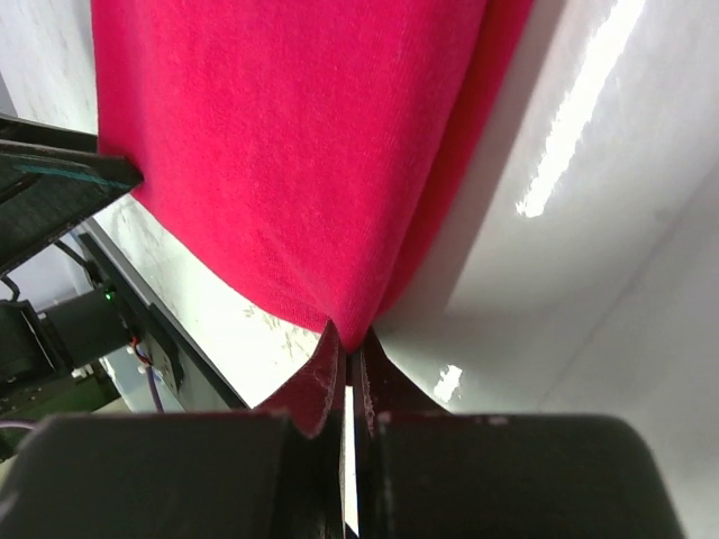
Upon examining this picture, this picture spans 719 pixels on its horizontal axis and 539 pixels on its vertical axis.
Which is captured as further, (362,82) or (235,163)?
(235,163)

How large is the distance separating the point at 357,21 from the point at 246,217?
80mm

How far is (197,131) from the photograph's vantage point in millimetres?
152

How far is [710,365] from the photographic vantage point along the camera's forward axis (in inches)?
3.03

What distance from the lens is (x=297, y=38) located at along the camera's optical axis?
0.103 metres

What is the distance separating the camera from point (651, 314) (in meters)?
0.081

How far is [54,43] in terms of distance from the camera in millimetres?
277

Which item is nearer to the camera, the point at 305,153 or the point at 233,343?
the point at 305,153

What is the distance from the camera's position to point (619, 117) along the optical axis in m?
0.072

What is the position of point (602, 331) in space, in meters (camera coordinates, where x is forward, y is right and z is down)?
(0.089, 0.050, 0.013)

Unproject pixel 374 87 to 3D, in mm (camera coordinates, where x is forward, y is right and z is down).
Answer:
(90, 4, -38)

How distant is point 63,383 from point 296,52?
15.49 inches

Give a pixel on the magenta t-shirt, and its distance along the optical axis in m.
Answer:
[281,146], 0.124 m

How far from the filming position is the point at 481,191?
96 mm

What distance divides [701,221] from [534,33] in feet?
0.137

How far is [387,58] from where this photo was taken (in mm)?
85

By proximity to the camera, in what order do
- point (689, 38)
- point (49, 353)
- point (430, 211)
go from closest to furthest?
1. point (689, 38)
2. point (430, 211)
3. point (49, 353)

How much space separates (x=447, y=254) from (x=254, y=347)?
0.156 metres
